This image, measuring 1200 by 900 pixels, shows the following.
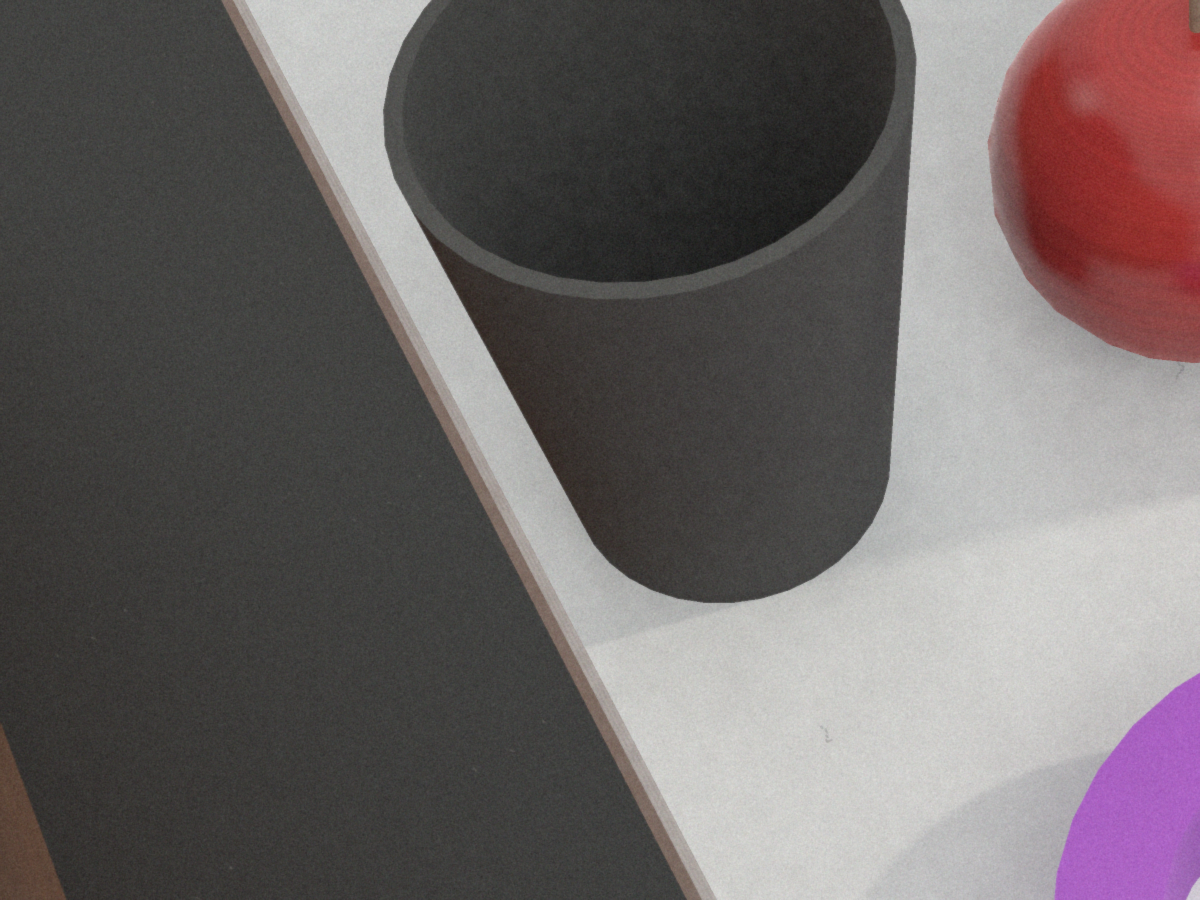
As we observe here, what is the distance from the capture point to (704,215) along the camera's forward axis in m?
0.53

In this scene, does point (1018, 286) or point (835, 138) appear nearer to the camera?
point (835, 138)

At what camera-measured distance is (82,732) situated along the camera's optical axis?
1.57 meters

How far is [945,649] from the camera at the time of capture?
512 millimetres

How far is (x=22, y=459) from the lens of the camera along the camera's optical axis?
1.68 m

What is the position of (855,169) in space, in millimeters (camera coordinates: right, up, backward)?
(42, 46, -496)

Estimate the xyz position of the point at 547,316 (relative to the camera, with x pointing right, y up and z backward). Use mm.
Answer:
(-8, 20, -444)

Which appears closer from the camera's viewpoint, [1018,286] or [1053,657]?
[1053,657]

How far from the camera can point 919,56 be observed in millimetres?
588

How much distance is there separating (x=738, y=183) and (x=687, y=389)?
74 millimetres

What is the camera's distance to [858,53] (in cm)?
47.5

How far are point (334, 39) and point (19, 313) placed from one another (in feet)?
3.82

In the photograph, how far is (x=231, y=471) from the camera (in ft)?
5.43

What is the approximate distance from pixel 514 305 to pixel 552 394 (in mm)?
28

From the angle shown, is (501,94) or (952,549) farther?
(952,549)

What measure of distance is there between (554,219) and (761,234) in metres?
0.04

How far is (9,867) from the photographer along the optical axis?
1.36 metres

